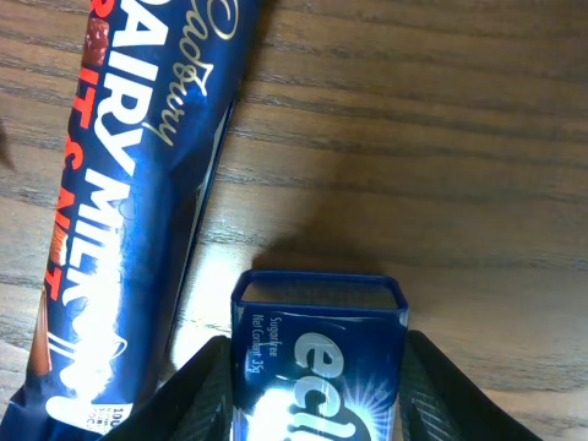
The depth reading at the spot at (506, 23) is 85 mm.
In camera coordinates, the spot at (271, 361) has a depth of 85 mm.
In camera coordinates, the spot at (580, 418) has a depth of 112 mm.
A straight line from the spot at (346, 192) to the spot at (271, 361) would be 43 mm long.
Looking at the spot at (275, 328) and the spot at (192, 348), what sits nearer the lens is the spot at (275, 328).
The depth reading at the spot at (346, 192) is 98 mm.
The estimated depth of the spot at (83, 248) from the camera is 84 mm.
